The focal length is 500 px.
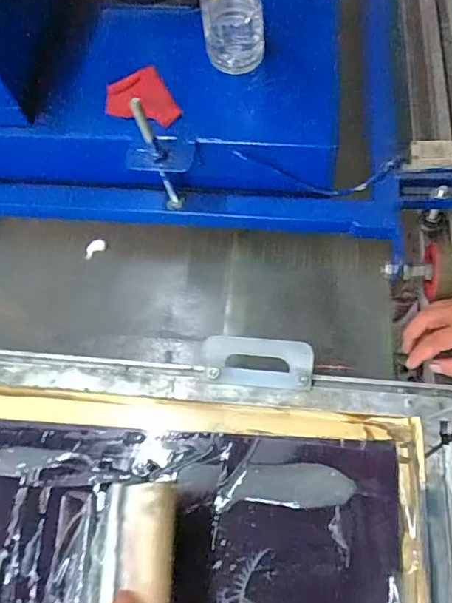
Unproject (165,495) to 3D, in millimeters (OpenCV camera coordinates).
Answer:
(-53, 169, 467)

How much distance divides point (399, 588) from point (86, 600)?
0.996ft

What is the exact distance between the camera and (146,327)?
24.82 inches

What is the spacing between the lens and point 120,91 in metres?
0.534

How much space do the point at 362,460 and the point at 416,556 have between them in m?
0.098

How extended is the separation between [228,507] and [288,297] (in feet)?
0.801

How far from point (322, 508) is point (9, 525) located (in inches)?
12.79

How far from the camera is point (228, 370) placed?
1.847 feet

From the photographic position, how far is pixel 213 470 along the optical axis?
560 millimetres

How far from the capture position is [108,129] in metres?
0.525

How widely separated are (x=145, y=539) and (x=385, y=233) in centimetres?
39.0

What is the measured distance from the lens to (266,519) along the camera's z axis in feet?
1.766

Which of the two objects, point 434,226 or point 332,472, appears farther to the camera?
point 434,226

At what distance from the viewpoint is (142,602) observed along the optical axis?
431 millimetres

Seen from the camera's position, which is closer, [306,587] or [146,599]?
[146,599]

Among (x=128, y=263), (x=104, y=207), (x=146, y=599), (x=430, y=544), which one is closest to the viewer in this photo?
(x=146, y=599)

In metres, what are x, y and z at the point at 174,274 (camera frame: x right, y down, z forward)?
(-0.065, -0.036, 0.651)

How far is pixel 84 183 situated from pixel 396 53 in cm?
48.4

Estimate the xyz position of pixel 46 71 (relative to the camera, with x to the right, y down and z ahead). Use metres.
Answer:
(-0.199, -0.255, 0.546)

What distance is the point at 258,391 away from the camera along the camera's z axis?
0.559 metres

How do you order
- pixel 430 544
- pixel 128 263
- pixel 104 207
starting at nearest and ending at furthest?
pixel 430 544 → pixel 104 207 → pixel 128 263

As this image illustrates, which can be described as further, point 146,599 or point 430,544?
point 430,544

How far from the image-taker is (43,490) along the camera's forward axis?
1.876ft
